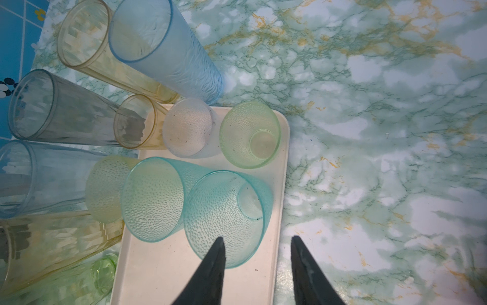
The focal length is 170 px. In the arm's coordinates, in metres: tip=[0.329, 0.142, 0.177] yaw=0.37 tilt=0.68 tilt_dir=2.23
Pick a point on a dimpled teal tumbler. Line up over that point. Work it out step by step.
Dimpled teal tumbler: at (161, 180)
Spot straight below the gripper: (269, 222)
Error right in the image ≈ -0.110 m
Error up in the image ≈ 0.033 m
Image right, in the arm's axes = (cos(yaw), sin(yaw)) = (cos(0.37), sin(0.37)) = (0.932, 0.362)
Image up, in the arm's axes = (-sin(yaw), cos(yaw)) = (-0.362, 0.932)
Move = error right * image right + error up * image up = -0.110 * (0.932, 0.362) + 0.033 * (-0.362, 0.932) = (-0.114, -0.009) m
Target = tip + move = (0.329, 0.142) + (-0.114, -0.009) = (0.215, 0.133) m
Distance to move = sqrt((-0.114)^2 + (-0.009)^2) = 0.114 m
Lined up before moving (within 0.02 m)? 0.114 >= 0.02, so no
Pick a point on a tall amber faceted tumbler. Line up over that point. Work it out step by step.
Tall amber faceted tumbler: at (83, 50)
Spot straight below the gripper: (269, 222)
Error right in the image ≈ -0.238 m
Error up in the image ≈ 0.190 m
Image right, in the arm's axes = (cos(yaw), sin(yaw)) = (cos(0.37), sin(0.37)) = (0.932, 0.362)
Image up, in the arm's axes = (-sin(yaw), cos(yaw)) = (-0.362, 0.932)
Move = error right * image right + error up * image up = -0.238 * (0.932, 0.362) + 0.190 * (-0.362, 0.932) = (-0.291, 0.091) m
Target = tip + move = (0.329, 0.142) + (-0.291, 0.091) = (0.038, 0.233) m
Distance to move = sqrt((-0.291)^2 + 0.091^2) = 0.305 m
Lined up before moving (within 0.02 m)? 0.305 >= 0.02, so no
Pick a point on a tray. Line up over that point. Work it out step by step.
Tray: at (156, 269)
Spot straight below the gripper: (269, 222)
Error right in the image ≈ -0.212 m
Error up in the image ≈ -0.104 m
Image right, in the arm's axes = (cos(yaw), sin(yaw)) = (cos(0.37), sin(0.37)) = (0.932, 0.362)
Image up, in the arm's axes = (-sin(yaw), cos(yaw)) = (-0.362, 0.932)
Move = error right * image right + error up * image up = -0.212 * (0.932, 0.362) + (-0.104) * (-0.362, 0.932) = (-0.160, -0.174) m
Target = tip + move = (0.329, 0.142) + (-0.160, -0.174) = (0.169, -0.032) m
Distance to move = sqrt((-0.160)^2 + (-0.174)^2) = 0.236 m
Lined up before moving (within 0.02 m)? 0.236 >= 0.02, so no
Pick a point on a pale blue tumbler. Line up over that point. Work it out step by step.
Pale blue tumbler: at (153, 40)
Spot straight below the gripper: (269, 222)
Error right in the image ≈ -0.158 m
Error up in the image ≈ 0.209 m
Image right, in the arm's axes = (cos(yaw), sin(yaw)) = (cos(0.37), sin(0.37)) = (0.932, 0.362)
Image up, in the arm's axes = (-sin(yaw), cos(yaw)) = (-0.362, 0.932)
Move = error right * image right + error up * image up = -0.158 * (0.932, 0.362) + 0.209 * (-0.362, 0.932) = (-0.223, 0.138) m
Target = tip + move = (0.329, 0.142) + (-0.223, 0.138) = (0.106, 0.280) m
Distance to move = sqrt((-0.223)^2 + 0.138^2) = 0.262 m
Lined up before moving (within 0.02 m)? 0.262 >= 0.02, so no
